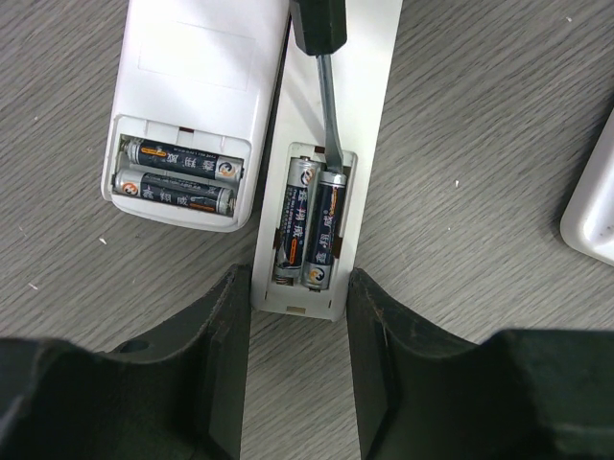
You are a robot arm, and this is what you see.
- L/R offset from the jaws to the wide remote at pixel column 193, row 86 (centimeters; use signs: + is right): -3.6
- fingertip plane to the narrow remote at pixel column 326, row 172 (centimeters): 1.7
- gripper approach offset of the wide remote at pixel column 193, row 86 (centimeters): 4.0
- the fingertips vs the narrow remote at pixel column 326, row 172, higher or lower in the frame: lower
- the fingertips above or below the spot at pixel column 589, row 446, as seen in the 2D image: above
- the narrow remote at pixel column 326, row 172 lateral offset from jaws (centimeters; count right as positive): +1.0
